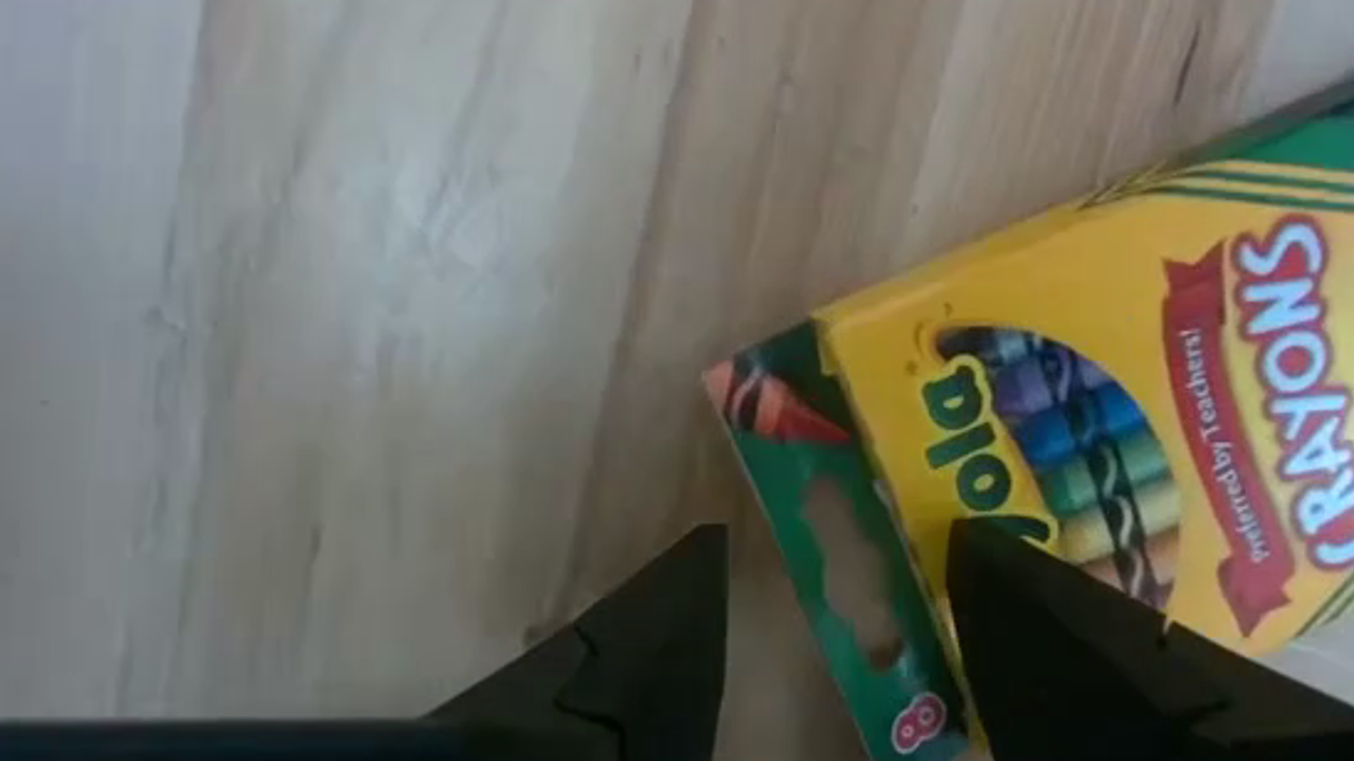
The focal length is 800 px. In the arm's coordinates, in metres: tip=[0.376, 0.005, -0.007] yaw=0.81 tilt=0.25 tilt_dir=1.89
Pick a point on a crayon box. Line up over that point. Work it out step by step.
Crayon box: pixel (1219, 376)
Spot straight below the gripper: (850, 557)
Error right in the picture ≈ 0.047 m
Error up in the picture ≈ 0.024 m
Picture right, in the arm's axes = (cos(yaw), sin(yaw)) = (cos(0.81), sin(0.81)) = (0.689, 0.724)
Picture up, in the arm's axes = (-sin(yaw), cos(yaw)) = (-0.724, 0.689)
Move = error right × picture right + error up × picture up = 0.047 × (0.689, 0.724) + 0.024 × (-0.724, 0.689) = (0.015, 0.051) m
New position = tip + move = (0.376, 0.005) + (0.015, 0.051) = (0.391, 0.056) m
Distance to move = √(0.015² + 0.051²) = 0.053 m
Lined up before moving (within 0.02 m)? 0.053 ≥ 0.02, so no
